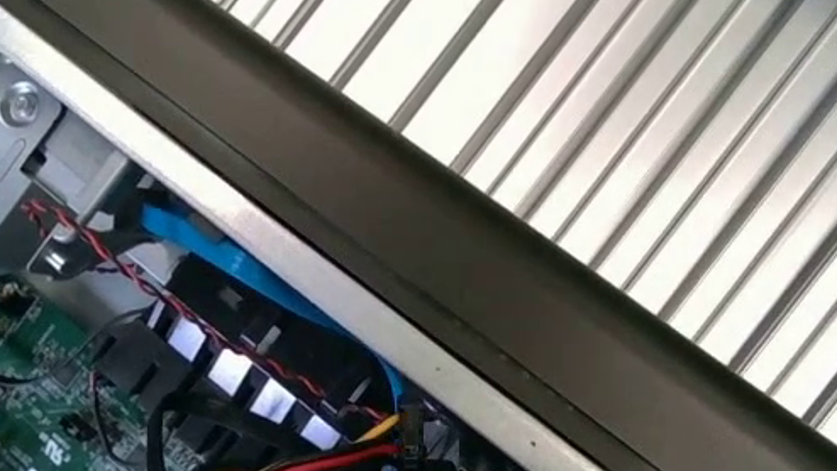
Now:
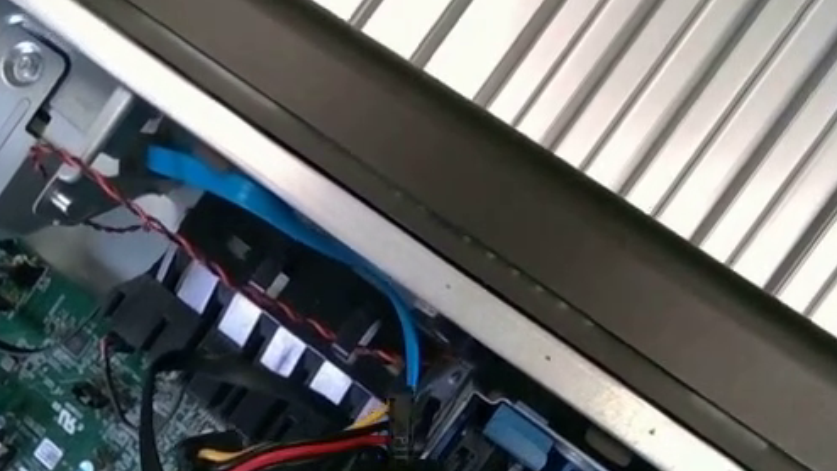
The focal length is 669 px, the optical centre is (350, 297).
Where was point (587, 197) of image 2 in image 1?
[577, 285]
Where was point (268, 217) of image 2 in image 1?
[260, 288]
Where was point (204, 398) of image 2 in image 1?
[193, 443]
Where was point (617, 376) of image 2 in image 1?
[602, 465]
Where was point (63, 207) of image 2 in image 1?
[57, 266]
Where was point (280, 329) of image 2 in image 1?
[270, 381]
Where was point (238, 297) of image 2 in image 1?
[228, 351]
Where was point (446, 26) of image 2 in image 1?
[443, 67]
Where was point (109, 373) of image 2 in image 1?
[97, 406]
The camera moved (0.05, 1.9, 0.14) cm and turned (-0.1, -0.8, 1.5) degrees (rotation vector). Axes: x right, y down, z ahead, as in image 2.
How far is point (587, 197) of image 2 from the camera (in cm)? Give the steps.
In image 1: (577, 285)
Lens distortion: small
Corrected for the turn = (577, 285) rotated by (0.1, 0.8, -1.5) degrees = (587, 278)
Shift in y = 278 − 197 = 81 px
Pixels from centre = 278 − 297 = -19 px
Depth = (focal length × move down − pixels from centre × move ahead) ÷ shift = (669 × 1.9 − (-19) × 0.14) ÷ 81 = (1271.1 − (-2.66)) ÷ 81 = 1273.76 ÷ 81 = 15.7 cm
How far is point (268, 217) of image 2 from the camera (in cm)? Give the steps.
In image 1: (260, 288)
Lens distortion: small
Corrected for the turn = (260, 288) rotated by (0.1, 0.8, -1.5) degrees = (269, 289)
Shift in y = 289 − 217 = 72 px
Pixels from centre = 289 − 297 = -8 px
Depth = (focal length × move down − pixels from centre × move ahead) ÷ shift = (669 × 1.9 − (-8) × 0.14) ÷ 72 = (1271.1 − (-1.12)) ÷ 72 = 1272.22 ÷ 72 = 17.7 cm
